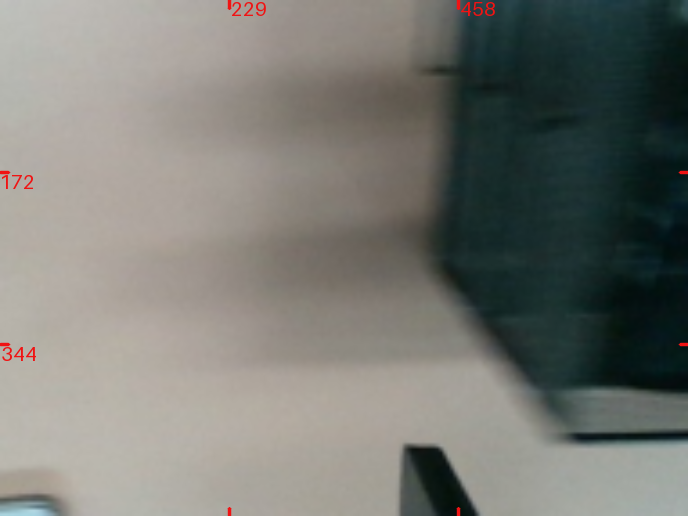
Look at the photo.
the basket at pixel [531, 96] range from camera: 0.292 metres
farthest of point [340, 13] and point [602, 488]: point [602, 488]
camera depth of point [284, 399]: 0.435 metres
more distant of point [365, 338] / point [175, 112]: point [365, 338]
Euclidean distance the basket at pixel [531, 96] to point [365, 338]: 0.181 metres
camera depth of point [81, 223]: 0.378 metres
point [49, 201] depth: 0.371 metres
